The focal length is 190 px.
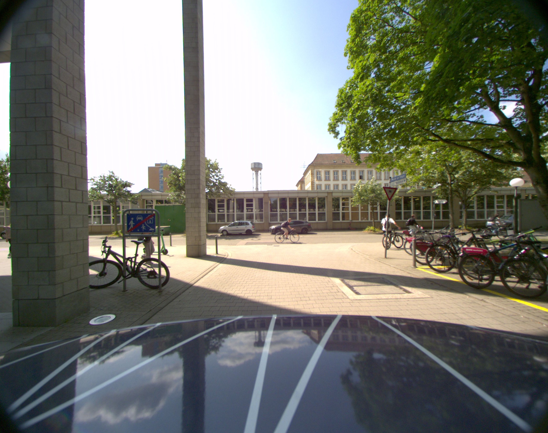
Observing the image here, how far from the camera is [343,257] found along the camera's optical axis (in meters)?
8.31

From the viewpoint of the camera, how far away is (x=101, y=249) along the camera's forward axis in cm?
409

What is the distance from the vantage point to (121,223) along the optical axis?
13.1 feet

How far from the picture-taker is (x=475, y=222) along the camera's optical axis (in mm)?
23448

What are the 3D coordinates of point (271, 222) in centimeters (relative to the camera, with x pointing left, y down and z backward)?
(45, 53, -2364)

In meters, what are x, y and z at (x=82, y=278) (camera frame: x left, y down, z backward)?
(3.18, 0.99, -3.18)

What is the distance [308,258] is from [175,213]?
20772mm

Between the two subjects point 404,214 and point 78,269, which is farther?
point 404,214

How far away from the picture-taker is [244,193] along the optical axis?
23078mm

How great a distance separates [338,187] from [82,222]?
64.7 m

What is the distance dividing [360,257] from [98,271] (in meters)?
8.52

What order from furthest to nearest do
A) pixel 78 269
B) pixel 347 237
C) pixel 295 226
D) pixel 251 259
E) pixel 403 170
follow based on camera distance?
pixel 295 226, pixel 347 237, pixel 403 170, pixel 251 259, pixel 78 269

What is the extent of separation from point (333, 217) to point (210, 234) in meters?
15.3

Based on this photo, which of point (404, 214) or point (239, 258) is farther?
point (404, 214)

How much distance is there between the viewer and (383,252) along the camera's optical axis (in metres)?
9.28

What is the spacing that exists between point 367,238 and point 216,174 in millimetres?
16448

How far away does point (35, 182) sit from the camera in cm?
266

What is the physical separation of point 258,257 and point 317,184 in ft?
187

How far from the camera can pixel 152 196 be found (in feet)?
76.1

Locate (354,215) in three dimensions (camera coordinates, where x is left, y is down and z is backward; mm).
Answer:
(-9832, -404, -23776)

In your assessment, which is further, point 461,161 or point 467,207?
point 467,207

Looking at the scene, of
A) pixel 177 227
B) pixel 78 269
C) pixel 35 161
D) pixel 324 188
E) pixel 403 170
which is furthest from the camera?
pixel 324 188

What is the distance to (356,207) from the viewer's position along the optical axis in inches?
781
